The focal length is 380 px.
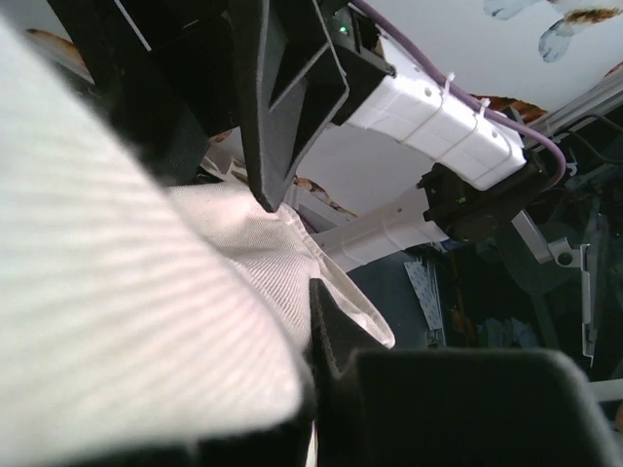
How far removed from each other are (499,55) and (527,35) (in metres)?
0.043

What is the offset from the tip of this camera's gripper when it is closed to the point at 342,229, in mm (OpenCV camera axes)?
(53, -29, 377)

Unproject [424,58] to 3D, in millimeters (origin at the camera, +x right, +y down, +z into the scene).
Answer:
(99, -147, 312)

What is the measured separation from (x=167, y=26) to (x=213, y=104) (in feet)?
0.131

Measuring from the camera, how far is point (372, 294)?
0.857 meters

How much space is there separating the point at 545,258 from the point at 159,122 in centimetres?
79.0

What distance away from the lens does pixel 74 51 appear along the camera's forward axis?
66.4cm

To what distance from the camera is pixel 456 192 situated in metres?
0.417

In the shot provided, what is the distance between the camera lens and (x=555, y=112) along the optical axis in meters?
0.667

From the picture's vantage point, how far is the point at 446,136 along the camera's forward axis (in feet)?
1.080

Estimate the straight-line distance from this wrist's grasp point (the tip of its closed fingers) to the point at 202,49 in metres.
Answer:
0.119

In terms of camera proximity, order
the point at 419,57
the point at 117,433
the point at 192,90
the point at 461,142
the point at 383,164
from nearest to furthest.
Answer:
the point at 117,433 < the point at 192,90 < the point at 419,57 < the point at 461,142 < the point at 383,164

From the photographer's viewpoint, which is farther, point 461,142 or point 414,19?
point 414,19

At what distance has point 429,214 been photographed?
0.437 metres

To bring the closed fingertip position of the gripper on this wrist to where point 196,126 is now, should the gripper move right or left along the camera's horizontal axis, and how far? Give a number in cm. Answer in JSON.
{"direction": "left", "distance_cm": 5.4}

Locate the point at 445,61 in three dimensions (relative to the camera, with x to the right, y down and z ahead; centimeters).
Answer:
(23.0, -28.5, 61.5)

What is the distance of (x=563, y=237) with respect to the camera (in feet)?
2.406

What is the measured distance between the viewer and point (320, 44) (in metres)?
0.160

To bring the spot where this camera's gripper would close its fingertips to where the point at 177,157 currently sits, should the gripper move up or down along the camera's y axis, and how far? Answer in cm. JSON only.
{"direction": "up", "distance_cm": 5.4}

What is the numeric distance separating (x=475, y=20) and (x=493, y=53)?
6.6cm

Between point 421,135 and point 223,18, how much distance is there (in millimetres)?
210

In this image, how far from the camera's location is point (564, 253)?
2.349 feet

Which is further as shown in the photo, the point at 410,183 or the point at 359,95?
the point at 410,183

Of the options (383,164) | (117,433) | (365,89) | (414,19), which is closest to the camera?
(117,433)

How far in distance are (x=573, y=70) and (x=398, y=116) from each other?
1.634 ft

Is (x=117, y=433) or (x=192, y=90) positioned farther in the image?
(x=192, y=90)

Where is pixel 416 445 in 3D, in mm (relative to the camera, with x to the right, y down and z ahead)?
(9, 16, 29)
